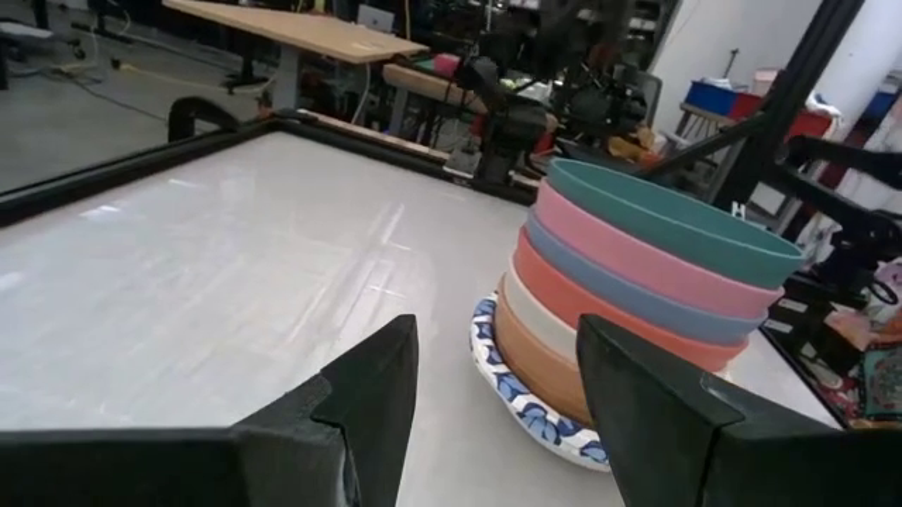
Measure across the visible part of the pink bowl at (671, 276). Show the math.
Physical span ≈ 12.9 cm
Opposite edges: (536, 208), (763, 311)
Apparent span = √((763 - 536)² + (311 - 208)²) = 249 px
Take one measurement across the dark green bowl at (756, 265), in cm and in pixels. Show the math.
Physical span ≈ 13.2 cm
Opposite edges: (550, 170), (790, 272)
Apparent span = √((790 - 550)² + (272 - 170)²) = 261 px
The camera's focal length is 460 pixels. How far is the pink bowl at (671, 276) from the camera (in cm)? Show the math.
Distance = focal length × physical span / apparent span = 460 × 12.9 / 249 = 23.8 cm
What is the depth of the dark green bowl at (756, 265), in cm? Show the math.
Distance = focal length × physical span / apparent span = 460 × 13.2 / 261 = 23.3 cm
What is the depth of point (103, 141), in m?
1.980
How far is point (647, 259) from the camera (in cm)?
22.0
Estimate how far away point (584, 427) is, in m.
0.247
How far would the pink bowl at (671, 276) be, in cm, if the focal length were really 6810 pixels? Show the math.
Distance = focal length × physical span / apparent span = 6810 × 12.9 / 249 = 352.8 cm
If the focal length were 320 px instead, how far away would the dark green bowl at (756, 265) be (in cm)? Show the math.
Distance = focal length × physical span / apparent span = 320 × 13.2 / 261 = 16.2 cm
